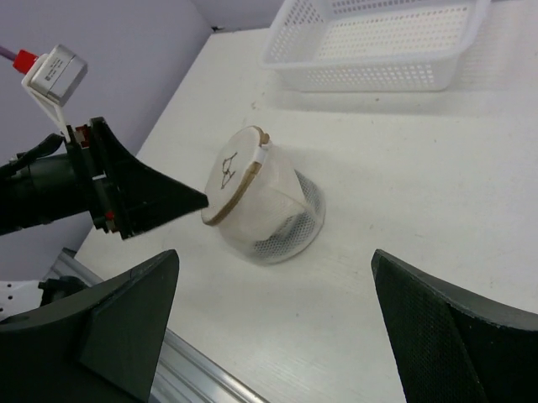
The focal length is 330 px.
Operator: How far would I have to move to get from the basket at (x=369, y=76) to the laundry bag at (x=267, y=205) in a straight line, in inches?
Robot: 10.5 inches
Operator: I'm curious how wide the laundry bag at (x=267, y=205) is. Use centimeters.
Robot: 19.9 centimeters
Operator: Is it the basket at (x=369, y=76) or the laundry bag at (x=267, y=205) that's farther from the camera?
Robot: The basket
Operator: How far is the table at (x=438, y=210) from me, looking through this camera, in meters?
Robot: 0.431 meters
